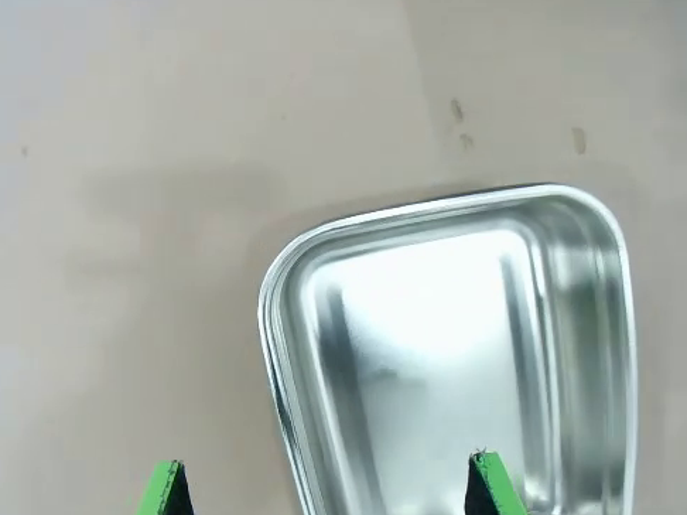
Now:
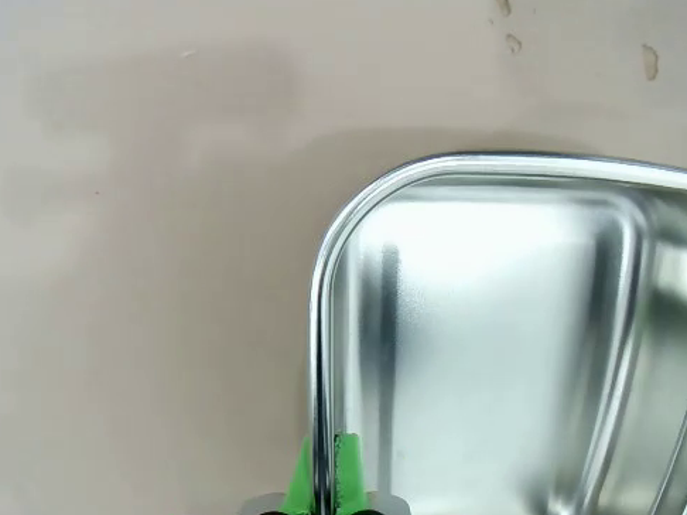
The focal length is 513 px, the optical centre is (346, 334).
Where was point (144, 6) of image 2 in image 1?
[199, 127]
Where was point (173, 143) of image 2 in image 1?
[223, 228]
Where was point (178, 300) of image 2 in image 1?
[227, 345]
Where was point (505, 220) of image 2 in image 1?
[469, 275]
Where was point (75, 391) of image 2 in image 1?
[142, 419]
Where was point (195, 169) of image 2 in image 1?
[240, 247]
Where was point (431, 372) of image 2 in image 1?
[422, 397]
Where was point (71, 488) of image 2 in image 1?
[132, 504]
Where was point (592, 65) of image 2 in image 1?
[530, 150]
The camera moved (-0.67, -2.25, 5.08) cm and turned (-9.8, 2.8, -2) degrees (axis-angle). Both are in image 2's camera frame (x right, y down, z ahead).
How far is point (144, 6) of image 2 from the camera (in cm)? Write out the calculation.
In image 1: (199, 127)
Lens distortion: too large to triangulate
Estimated depth ≈ 11.7 cm
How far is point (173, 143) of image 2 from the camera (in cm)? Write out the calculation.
In image 1: (223, 228)
Lens distortion: too large to triangulate
Estimated depth ≈ 13.5 cm
